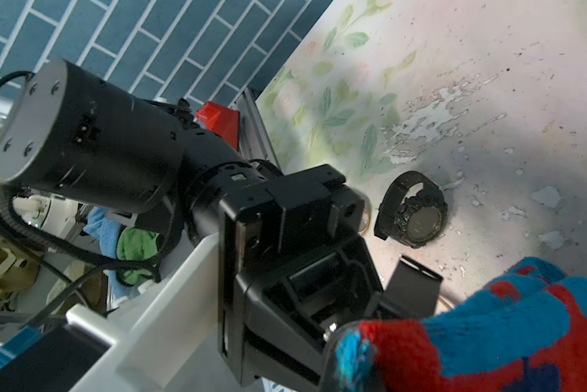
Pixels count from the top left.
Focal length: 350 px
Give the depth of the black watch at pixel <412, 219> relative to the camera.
0.337 m
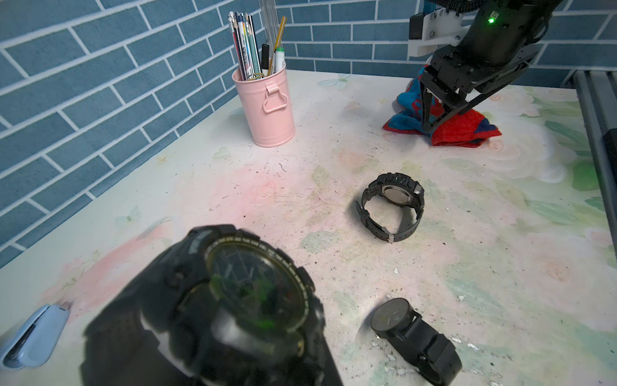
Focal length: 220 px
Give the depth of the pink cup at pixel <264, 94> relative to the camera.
0.348 m
